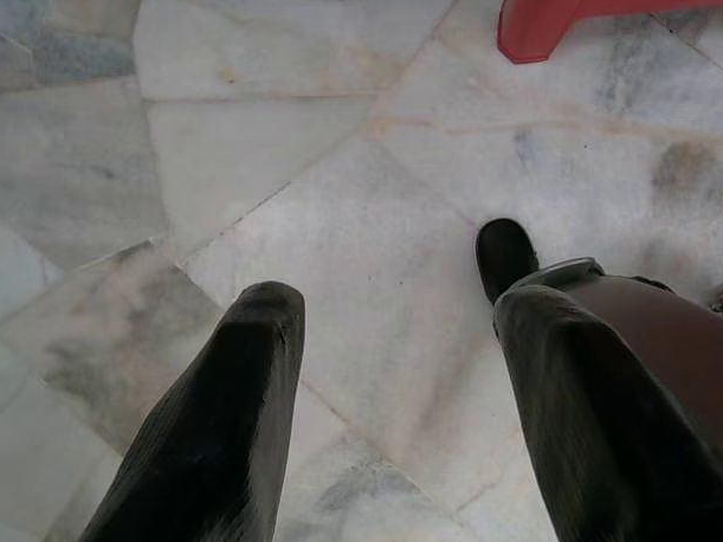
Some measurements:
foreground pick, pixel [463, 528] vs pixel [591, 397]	pixel [591, 397]
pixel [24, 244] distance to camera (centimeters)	76.6
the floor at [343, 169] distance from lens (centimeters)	65.9
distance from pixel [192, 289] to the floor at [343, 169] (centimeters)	28.2
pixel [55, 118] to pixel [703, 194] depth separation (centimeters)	13.8
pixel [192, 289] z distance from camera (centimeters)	71.3
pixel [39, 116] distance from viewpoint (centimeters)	74.0
